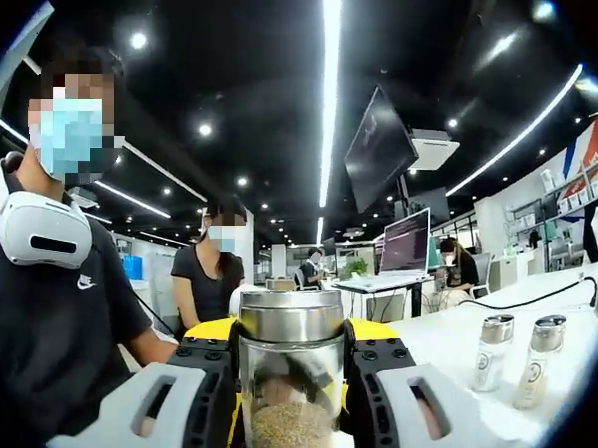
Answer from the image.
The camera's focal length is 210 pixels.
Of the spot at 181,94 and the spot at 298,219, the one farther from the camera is the spot at 298,219.
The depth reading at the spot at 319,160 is 12.4 ft.
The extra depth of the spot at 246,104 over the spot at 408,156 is 6.0 ft.
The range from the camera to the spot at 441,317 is 1.5 ft.
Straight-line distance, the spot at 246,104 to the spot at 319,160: 5.9 ft.
